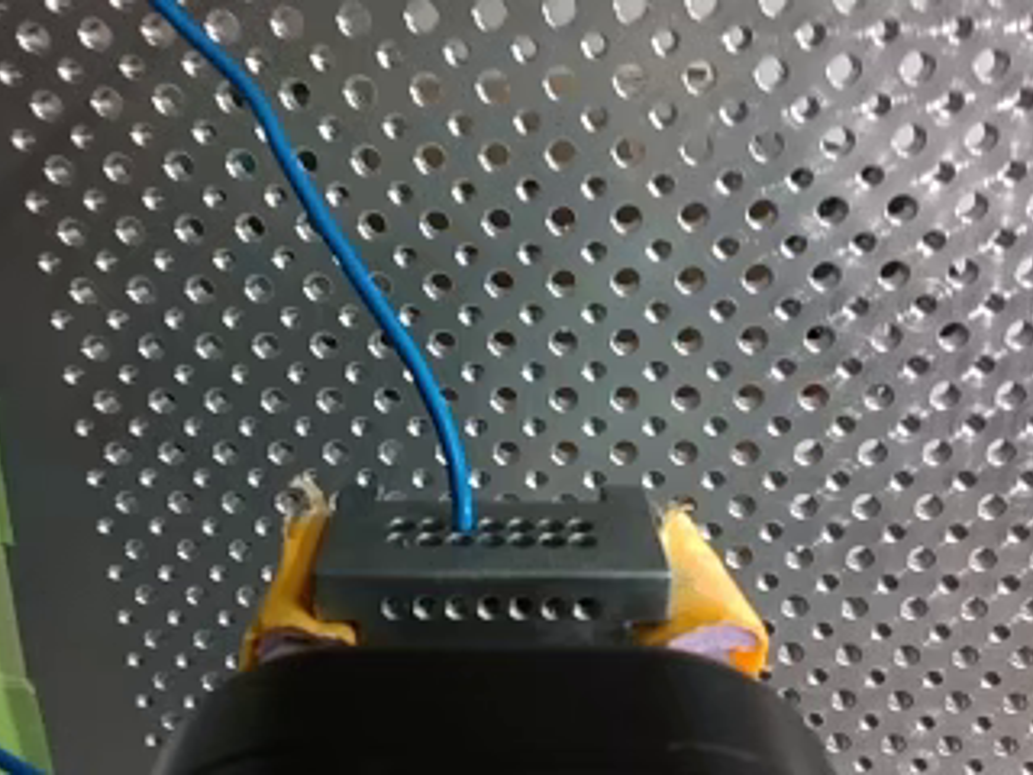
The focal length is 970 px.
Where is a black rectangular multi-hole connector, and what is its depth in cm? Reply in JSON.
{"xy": [553, 576], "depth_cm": 10.9}
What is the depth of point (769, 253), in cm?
29.9
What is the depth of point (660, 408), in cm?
32.2
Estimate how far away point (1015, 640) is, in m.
0.34
